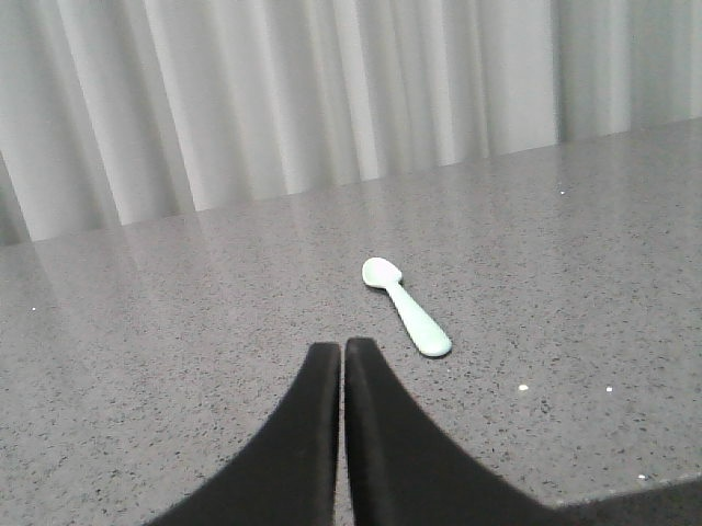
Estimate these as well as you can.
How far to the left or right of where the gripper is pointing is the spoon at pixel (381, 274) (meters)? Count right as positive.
0.043

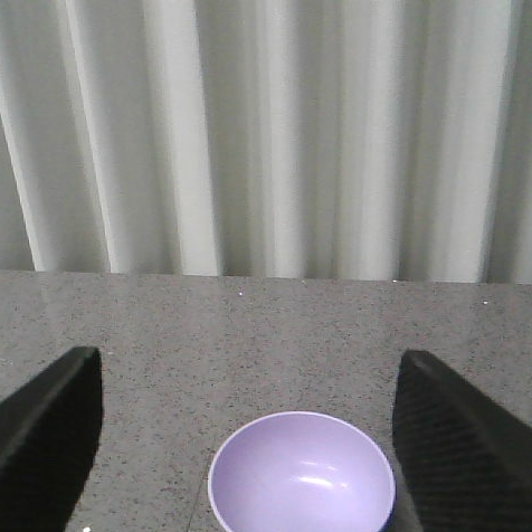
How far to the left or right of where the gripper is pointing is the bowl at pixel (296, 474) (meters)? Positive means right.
0.038

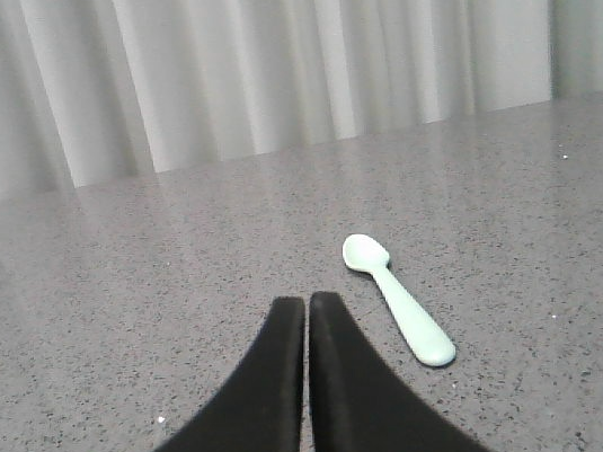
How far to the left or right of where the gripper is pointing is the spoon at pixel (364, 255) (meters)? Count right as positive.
0.052

